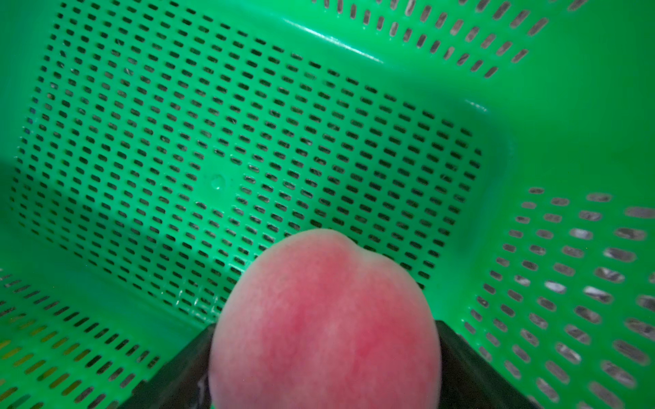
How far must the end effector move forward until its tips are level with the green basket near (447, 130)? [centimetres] ~7.0 centimetres.
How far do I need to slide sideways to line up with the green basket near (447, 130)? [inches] 2.6 inches to the right.
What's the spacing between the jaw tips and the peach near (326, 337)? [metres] ~0.036 metres.
